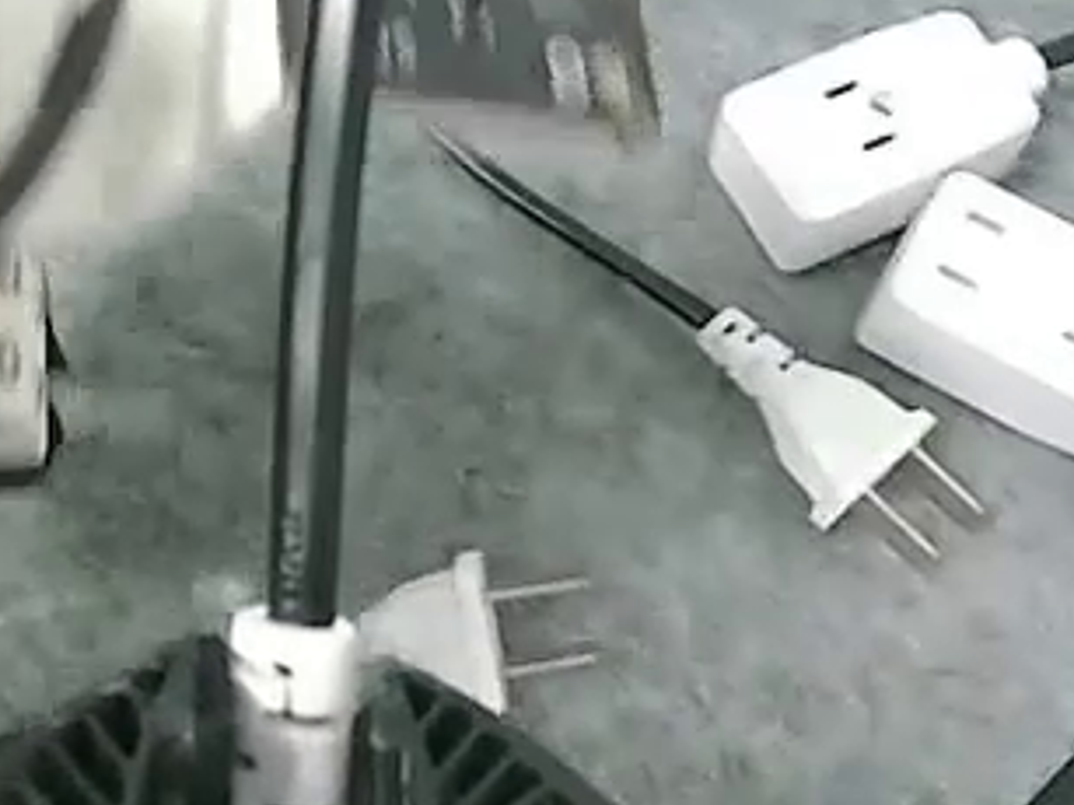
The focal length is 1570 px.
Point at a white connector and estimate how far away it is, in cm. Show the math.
Position in the image: (837, 145)
Endpoints: (731, 195), (1044, 63)
Size in pixels = √((1044 - 731)² + (195 - 63)²) = 340 px
Real size ≈ 6.0 cm
Distance from the camera = focal length · real size / size in pixels = 1570 · 6.0 / 340 = 27.7 cm
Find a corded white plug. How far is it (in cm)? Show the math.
Position in the image: (435, 621)
Endpoints: (448, 564), (509, 678)
Size in pixels = √((509 - 448)² + (678 - 564)²) = 129 px
Real size ≈ 2.0 cm
Distance from the camera = focal length · real size / size in pixels = 1570 · 2.0 / 129 = 24.3 cm
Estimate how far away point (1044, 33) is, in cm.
30.3
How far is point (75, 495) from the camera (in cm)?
26.3
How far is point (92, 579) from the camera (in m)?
0.258
